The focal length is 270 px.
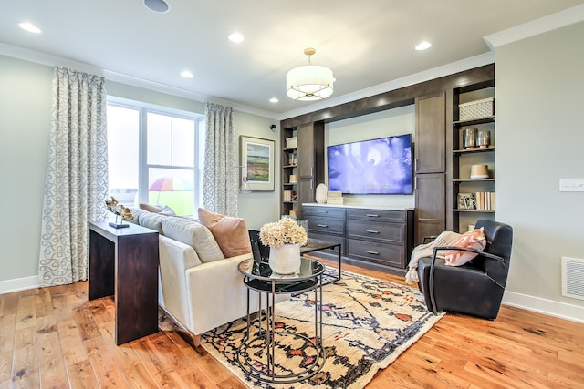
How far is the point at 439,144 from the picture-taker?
3.64m

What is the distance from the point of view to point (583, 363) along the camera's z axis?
6.05ft

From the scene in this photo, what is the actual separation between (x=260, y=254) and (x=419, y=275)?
1.72m

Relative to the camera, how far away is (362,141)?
4.64 meters

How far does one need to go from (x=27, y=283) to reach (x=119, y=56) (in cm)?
295

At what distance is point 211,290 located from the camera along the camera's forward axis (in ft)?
6.70

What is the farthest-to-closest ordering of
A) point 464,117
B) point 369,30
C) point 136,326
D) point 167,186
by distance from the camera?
point 167,186
point 464,117
point 369,30
point 136,326

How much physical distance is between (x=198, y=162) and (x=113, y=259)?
2.32 m

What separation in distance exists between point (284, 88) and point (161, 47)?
6.09 ft

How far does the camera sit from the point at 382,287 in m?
3.29

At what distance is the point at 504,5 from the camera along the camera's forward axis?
239 centimetres

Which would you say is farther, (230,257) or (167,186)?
(167,186)

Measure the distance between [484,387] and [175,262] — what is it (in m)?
2.18

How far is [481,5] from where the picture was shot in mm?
2377

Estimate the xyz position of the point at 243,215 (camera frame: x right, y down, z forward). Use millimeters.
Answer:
(-960, 413, 5352)

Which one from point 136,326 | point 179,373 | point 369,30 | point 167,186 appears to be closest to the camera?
point 179,373

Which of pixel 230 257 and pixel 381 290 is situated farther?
pixel 381 290

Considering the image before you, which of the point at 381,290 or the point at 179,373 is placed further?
the point at 381,290

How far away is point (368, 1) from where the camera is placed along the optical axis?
2324mm

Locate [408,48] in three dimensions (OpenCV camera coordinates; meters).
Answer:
(1.33, -1.67, 3.12)

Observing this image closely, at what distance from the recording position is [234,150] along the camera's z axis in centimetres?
504

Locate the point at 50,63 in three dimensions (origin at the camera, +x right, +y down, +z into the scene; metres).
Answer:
(-2.99, -1.63, 3.37)

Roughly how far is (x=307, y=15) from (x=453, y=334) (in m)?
3.04
